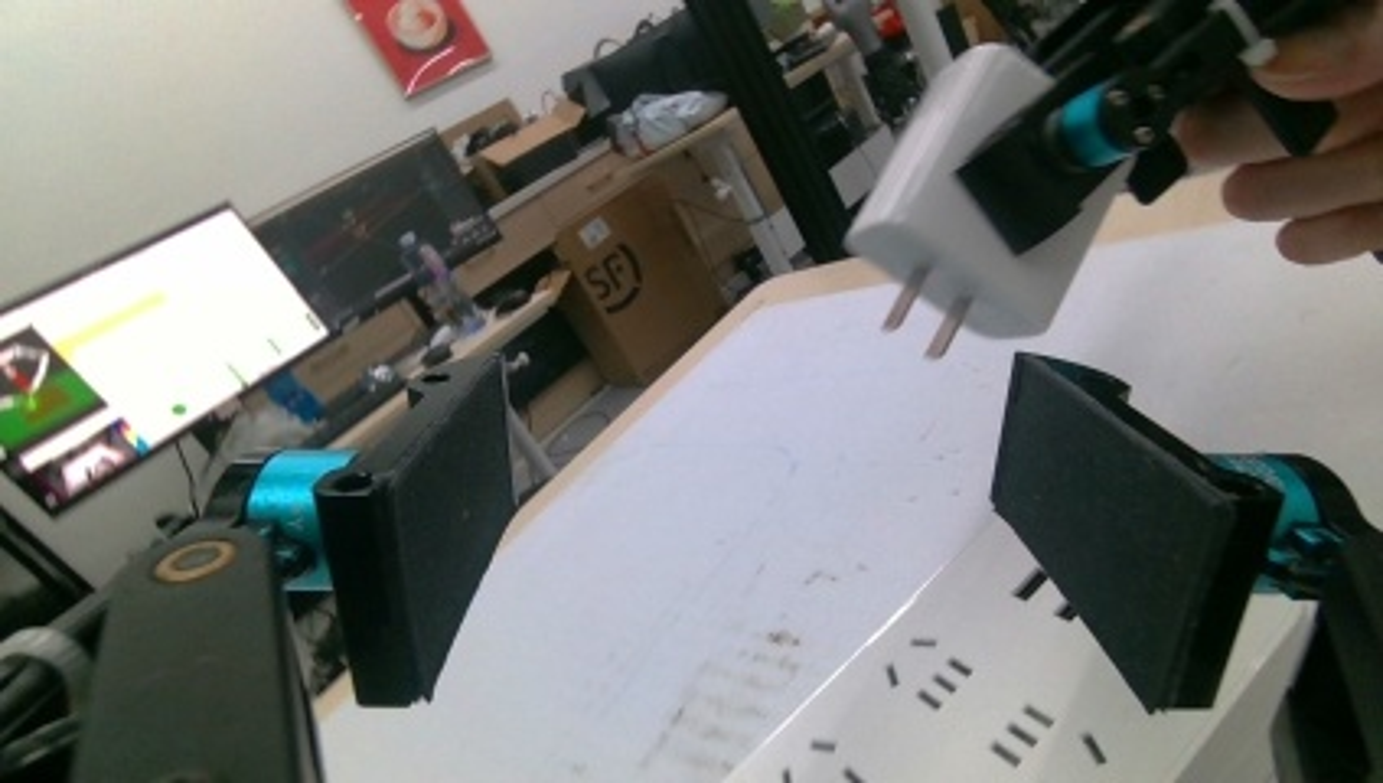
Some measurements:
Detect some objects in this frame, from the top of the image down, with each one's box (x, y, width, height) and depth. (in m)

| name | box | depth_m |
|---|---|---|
| clear plastic bag | [613, 91, 114, 66] | 2.277 |
| cardboard box | [476, 98, 108, 94] | 2.764 |
| computer monitor | [251, 130, 248, 203] | 1.648 |
| cardboard box | [555, 176, 169, 209] | 2.713 |
| computer monitor | [0, 206, 329, 306] | 1.348 |
| white power strip | [731, 519, 584, 264] | 0.190 |

